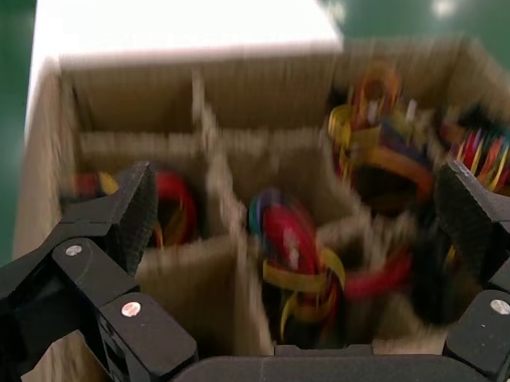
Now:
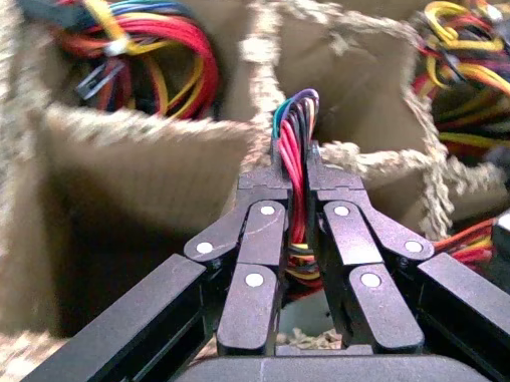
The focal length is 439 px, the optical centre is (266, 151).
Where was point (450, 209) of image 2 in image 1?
[385, 249]
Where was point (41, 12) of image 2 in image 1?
[71, 194]
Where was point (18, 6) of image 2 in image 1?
[57, 196]
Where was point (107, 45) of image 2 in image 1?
hidden
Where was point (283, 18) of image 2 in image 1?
[231, 152]
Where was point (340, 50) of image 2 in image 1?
[279, 162]
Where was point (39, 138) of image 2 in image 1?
hidden
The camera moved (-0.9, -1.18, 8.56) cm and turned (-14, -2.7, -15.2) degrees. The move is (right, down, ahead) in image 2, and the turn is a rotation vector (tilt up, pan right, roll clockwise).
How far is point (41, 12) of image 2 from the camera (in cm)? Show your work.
Same point in image 1: (71, 194)
Lens distortion: small
With the camera's turn undone = (71, 194) rotated by (14, 2.7, 15.2) degrees = (101, 37)
Disparity in x = 101 − 41 = 60 px
Pixels from centre = 101 − 266 = -165 px
Depth = (focal length × move right − pixels from centre × move ahead) / disparity = (439 × (-0.9) − (-165) × 8.56) / 60 = (-395.1 − (-1412.4)) / 60 = 1017.3 / 60 = 17.0 cm
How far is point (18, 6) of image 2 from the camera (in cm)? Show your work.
Same point in image 1: (57, 196)
Lens distortion: small
With the camera's turn undone = (57, 196) rotated by (14, 2.7, 15.2) degrees = (88, 36)
Disparity in x = 88 − 18 = 70 px
Pixels from centre = 88 − 266 = -178 px
Depth = (focal length × move right − pixels from centre × move ahead) / disparity = (439 × (-0.9) − (-178) × 8.56) / 70 = (-395.1 − (-1523.68)) / 70 = 1128.58 / 70 = 16.1 cm
